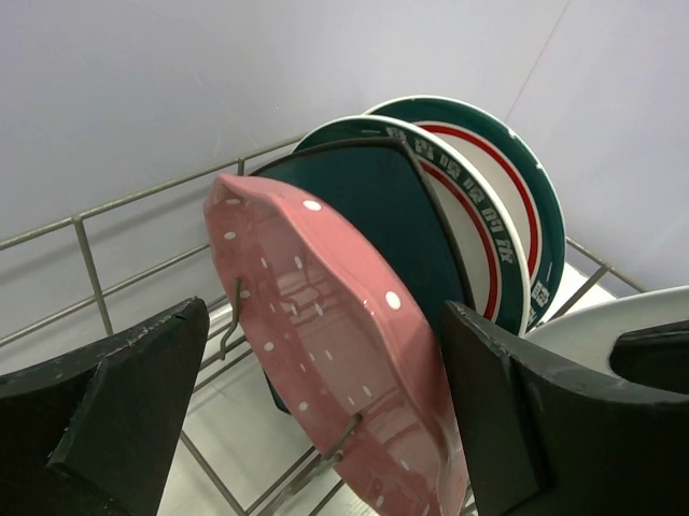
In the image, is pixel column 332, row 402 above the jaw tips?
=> No.
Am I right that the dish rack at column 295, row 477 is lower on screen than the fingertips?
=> Yes.
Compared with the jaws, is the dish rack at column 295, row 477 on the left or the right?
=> In this image, the dish rack at column 295, row 477 sits on the gripper's left.
